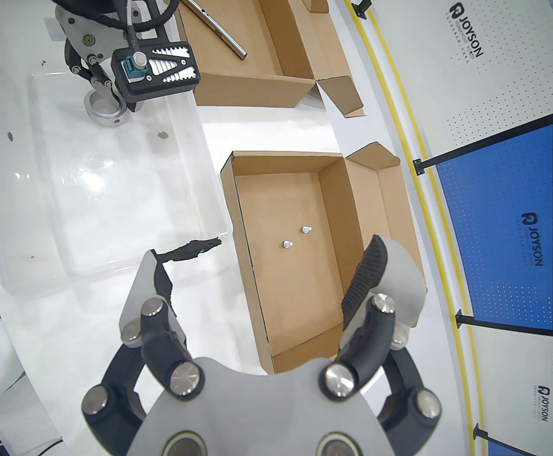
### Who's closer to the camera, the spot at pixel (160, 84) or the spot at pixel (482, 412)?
spot at pixel (160, 84)

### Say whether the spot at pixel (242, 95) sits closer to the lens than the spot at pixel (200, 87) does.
No

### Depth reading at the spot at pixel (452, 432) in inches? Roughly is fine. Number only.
70

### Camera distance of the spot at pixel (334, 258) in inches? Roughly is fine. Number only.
17

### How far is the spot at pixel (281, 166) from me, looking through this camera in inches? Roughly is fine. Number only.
14

